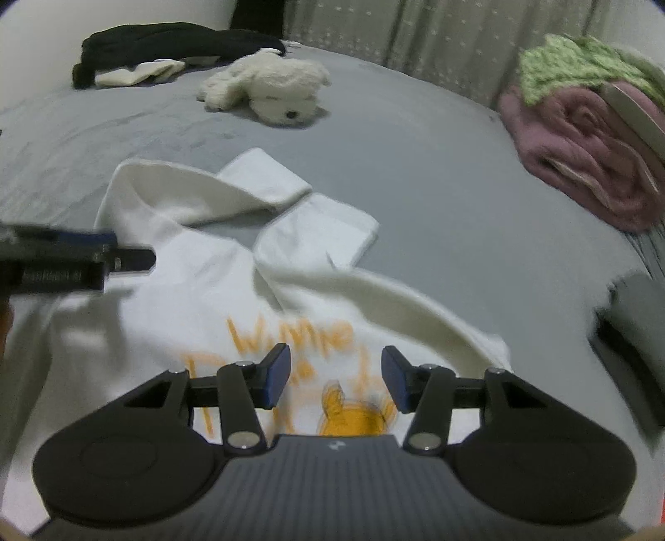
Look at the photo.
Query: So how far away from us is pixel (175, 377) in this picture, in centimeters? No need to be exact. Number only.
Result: 8
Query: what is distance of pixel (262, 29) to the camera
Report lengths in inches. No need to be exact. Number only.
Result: 71
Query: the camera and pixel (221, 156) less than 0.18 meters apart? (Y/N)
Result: N.
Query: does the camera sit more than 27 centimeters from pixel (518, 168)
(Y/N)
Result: Y.
